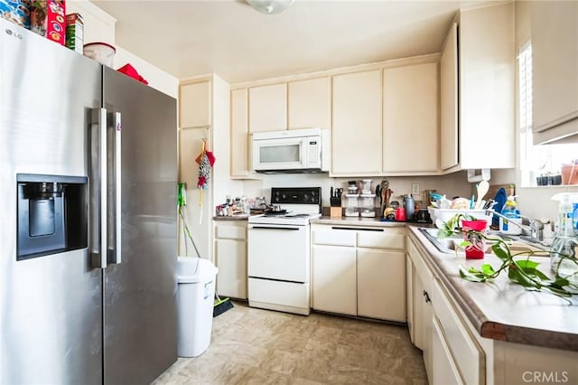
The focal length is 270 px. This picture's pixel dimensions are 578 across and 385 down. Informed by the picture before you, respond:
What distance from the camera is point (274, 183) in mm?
3236

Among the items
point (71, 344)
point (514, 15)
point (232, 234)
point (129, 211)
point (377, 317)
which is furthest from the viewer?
point (232, 234)

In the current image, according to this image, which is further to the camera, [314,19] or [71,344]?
[314,19]

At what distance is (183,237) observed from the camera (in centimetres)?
294

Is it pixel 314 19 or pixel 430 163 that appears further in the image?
pixel 430 163

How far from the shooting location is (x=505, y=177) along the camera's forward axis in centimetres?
194

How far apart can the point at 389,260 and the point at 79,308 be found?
6.77 ft

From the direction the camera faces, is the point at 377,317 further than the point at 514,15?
Yes

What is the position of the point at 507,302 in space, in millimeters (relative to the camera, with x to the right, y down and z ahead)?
(539, 271, 674)

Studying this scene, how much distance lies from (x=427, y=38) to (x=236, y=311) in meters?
2.91

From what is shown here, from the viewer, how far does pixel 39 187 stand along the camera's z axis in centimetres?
106

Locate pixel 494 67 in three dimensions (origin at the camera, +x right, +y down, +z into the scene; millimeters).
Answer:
(1374, -837, 1823)

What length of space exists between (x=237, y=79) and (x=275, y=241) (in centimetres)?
184

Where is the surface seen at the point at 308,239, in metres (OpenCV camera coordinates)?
(0.18, 0.43, 2.51)

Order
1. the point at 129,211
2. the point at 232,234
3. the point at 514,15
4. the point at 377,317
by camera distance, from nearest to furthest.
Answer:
the point at 129,211 < the point at 514,15 < the point at 377,317 < the point at 232,234

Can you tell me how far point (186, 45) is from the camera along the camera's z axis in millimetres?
2344

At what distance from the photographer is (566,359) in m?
0.54

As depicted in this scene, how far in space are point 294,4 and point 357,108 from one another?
1.15 m

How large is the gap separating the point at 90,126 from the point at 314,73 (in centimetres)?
220

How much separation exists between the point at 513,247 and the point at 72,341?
205cm

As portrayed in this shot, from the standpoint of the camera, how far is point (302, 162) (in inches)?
106

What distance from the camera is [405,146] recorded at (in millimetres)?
2539

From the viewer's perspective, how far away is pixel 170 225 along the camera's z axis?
1.67 metres
